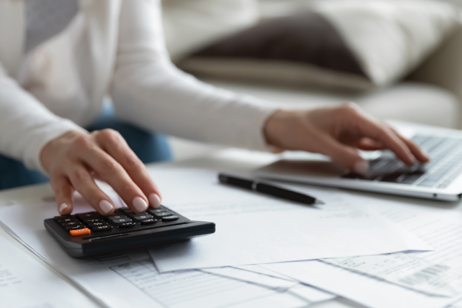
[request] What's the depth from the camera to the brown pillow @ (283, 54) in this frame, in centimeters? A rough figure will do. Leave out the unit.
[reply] 160
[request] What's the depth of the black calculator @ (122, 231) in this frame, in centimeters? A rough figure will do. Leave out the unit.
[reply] 54
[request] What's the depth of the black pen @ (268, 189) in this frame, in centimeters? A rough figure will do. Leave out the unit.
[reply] 69
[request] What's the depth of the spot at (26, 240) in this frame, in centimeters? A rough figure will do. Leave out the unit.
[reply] 56
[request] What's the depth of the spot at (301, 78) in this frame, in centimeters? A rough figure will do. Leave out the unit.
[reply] 161
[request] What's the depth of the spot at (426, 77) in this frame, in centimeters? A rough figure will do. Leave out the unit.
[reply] 185
